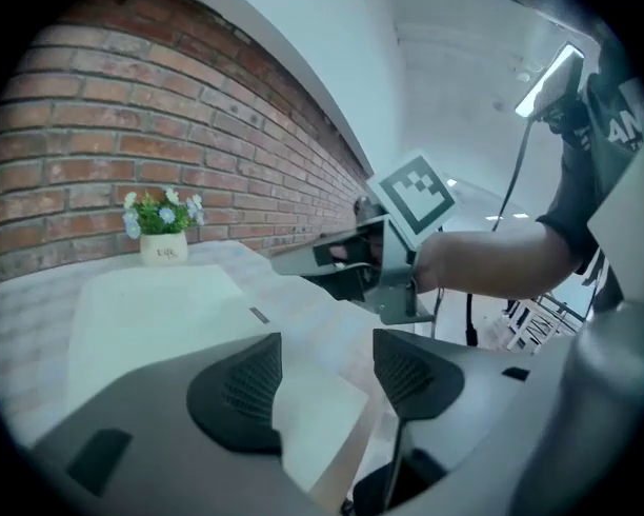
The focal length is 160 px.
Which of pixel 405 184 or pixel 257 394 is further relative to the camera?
pixel 405 184

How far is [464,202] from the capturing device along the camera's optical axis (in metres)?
4.287

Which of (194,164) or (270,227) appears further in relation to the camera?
(270,227)

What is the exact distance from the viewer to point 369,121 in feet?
2.933

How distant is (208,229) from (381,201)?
0.553m

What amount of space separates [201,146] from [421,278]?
23.05 inches

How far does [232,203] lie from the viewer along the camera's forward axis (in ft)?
1.661

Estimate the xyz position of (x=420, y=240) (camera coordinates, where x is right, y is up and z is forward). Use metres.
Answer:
(0.074, 0.013, 0.108)

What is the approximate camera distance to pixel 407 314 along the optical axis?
5.66 inches

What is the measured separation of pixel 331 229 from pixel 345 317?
3.642ft

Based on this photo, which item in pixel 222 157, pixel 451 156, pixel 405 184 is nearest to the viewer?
pixel 405 184

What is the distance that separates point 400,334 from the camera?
0.245 ft

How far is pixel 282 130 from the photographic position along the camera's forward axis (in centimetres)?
54.4

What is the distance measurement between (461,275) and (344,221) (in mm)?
1541

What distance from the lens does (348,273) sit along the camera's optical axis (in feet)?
0.586

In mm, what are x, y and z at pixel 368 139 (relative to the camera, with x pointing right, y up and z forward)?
(343, 877, 996)

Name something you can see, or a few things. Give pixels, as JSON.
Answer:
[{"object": "ceiling strip light", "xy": [528, 102]}]

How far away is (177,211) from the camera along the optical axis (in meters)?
0.277
